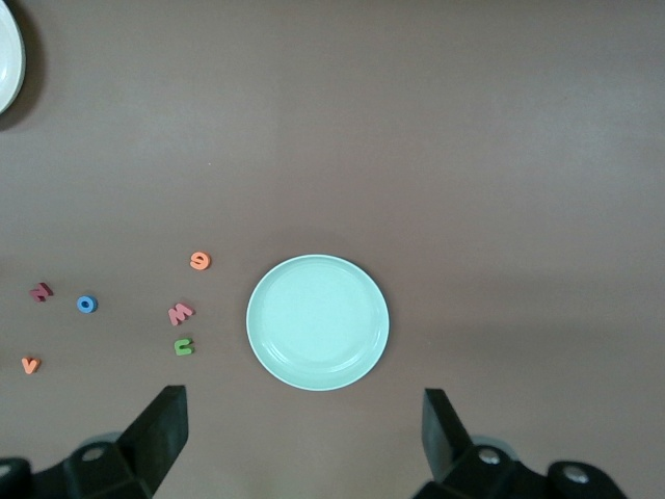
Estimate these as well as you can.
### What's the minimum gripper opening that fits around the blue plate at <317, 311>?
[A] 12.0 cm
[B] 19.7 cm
B

